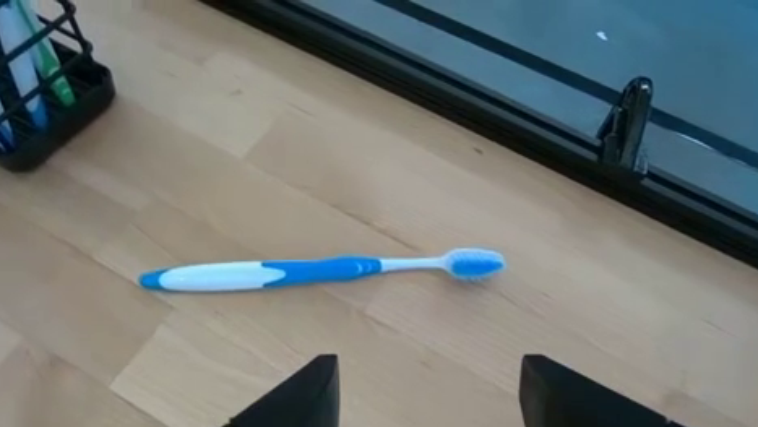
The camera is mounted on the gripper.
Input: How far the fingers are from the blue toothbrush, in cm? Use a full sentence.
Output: The separation between the fingertips and the blue toothbrush measures 16.3 cm.
